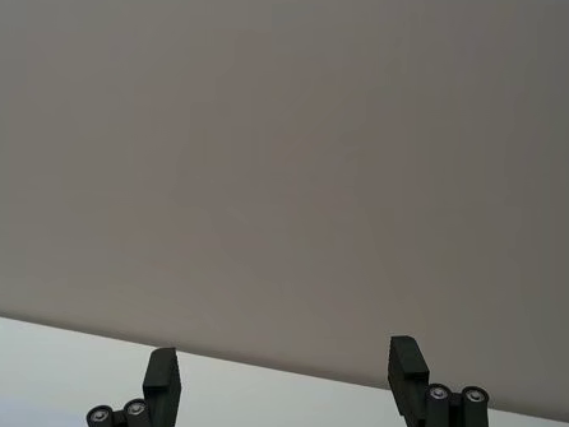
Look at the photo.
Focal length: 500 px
Compare point 227,362 with point 433,190: which one is closer to the camera? Tell me briefly.
Point 433,190, it seems.
Is point 313,284 less than 100 cm out from the lens? (yes/no)
yes
Give me the direct distance from point 370,407 to point 433,190. Tell me briefly.
Around 17.7 cm, point to point.
Could you estimate how far point 509,302 is from the camera? Tell me briefly.
About 36.5 cm from the camera.
